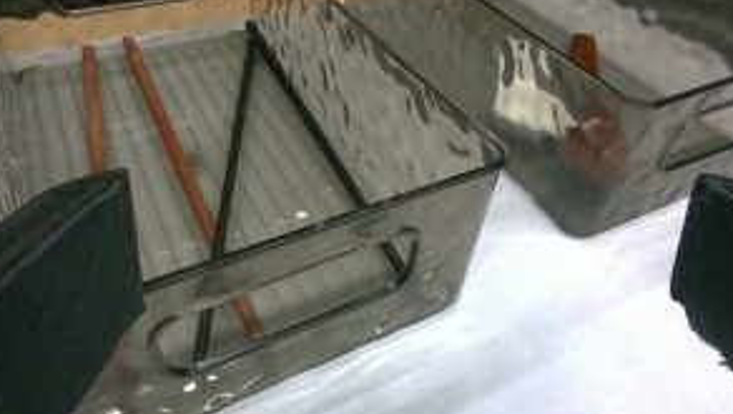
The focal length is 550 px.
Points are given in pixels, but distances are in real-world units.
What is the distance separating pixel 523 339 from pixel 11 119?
25.2cm

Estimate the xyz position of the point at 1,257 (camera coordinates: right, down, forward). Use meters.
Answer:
(-0.041, 0.006, 0.060)

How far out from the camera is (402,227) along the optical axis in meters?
0.168

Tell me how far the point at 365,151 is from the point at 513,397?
13.0 centimetres

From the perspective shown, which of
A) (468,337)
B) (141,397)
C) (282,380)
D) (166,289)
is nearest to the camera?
(166,289)

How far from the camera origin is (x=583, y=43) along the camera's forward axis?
1.242 feet

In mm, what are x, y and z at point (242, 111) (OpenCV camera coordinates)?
(-69, -53, 297)

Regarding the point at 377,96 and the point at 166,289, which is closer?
the point at 166,289

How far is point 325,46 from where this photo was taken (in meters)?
0.276

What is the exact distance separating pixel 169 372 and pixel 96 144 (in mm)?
161

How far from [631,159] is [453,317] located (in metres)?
0.098

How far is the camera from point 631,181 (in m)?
0.240

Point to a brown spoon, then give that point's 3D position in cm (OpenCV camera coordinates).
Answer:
[588,121], at (9.2, -3.6, 22.6)

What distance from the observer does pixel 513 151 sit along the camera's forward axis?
10.88 inches

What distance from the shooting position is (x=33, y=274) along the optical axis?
0.062 m

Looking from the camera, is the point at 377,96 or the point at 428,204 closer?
the point at 428,204

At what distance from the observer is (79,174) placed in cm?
26.3

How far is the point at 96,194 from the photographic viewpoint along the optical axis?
2.95 inches
